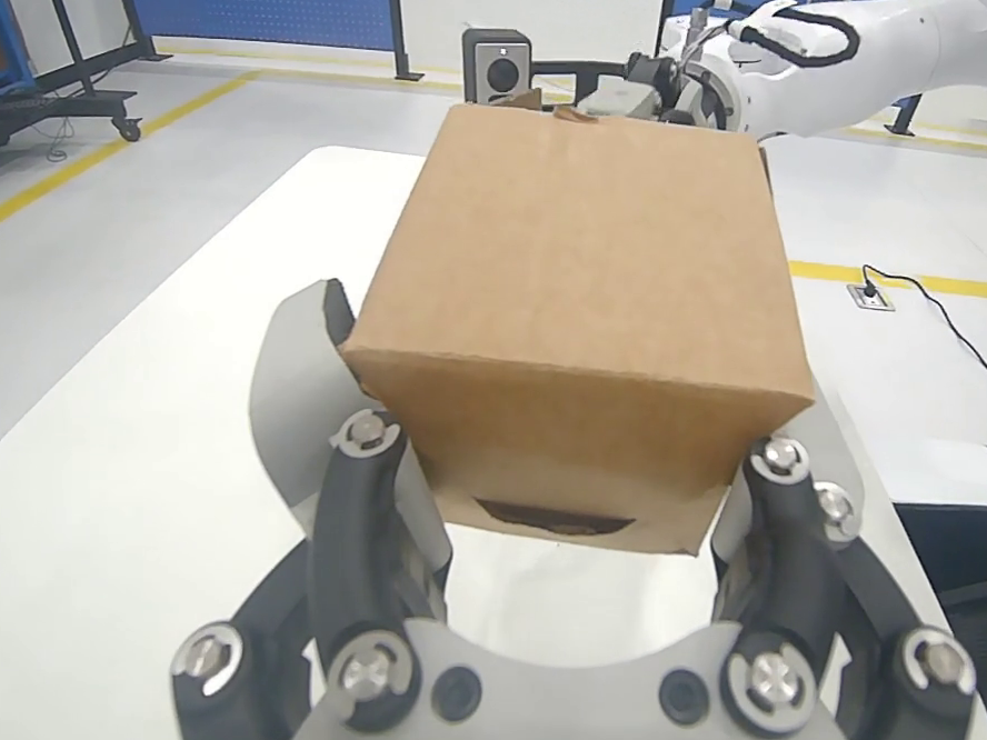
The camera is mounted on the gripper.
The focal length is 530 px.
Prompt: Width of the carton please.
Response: 0.073 meters.

